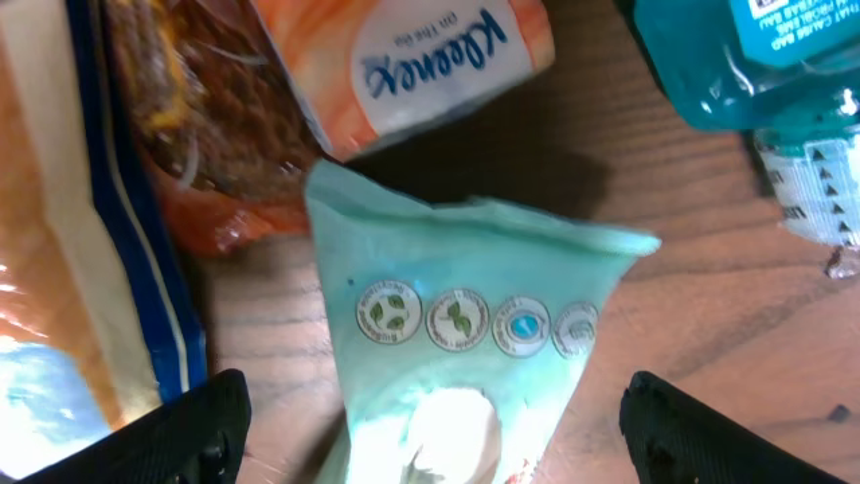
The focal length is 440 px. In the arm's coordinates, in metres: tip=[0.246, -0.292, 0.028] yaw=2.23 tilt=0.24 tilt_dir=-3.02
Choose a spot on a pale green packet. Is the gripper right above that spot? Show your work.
Pale green packet: at (466, 287)
Where the gripper would land: (427, 389)
Error right in the image ≈ 0.008 m
Error up in the image ≈ 0.023 m
Image right, in the arm's axes = (cos(yaw), sin(yaw)) = (cos(2.23), sin(2.23)) = (-0.612, 0.790)
Image up, in the arm's axes = (-sin(yaw), cos(yaw)) = (-0.790, -0.612)
Move = error right · image right + error up · image up = 0.008 · (-0.612, 0.790) + 0.023 · (-0.790, -0.612) = (-0.023, -0.008) m
Goal = tip + move = (0.246, -0.292) + (-0.023, -0.008) = (0.223, -0.300) m
Length of the move = √((-0.023)² + (-0.008)²) = 0.024 m
Lined up (within 0.02 m)? 0.024 ≥ 0.02, so no
